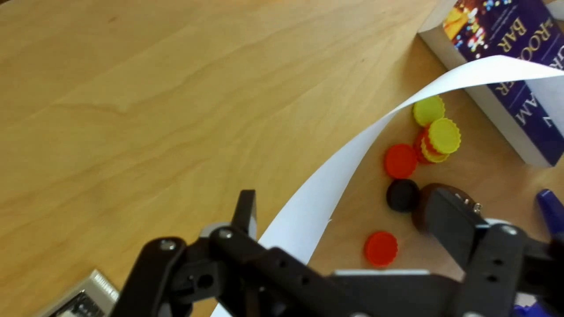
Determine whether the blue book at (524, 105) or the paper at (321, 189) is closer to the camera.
The paper, it seems.

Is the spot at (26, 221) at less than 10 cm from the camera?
Nope.

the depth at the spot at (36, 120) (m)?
Depth: 0.203 m.

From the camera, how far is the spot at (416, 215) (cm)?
The camera is 29.6 cm from the spot at (416, 215).

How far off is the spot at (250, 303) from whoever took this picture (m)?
It's about 0.097 m away.

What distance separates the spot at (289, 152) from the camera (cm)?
About 25.8 cm from the camera.

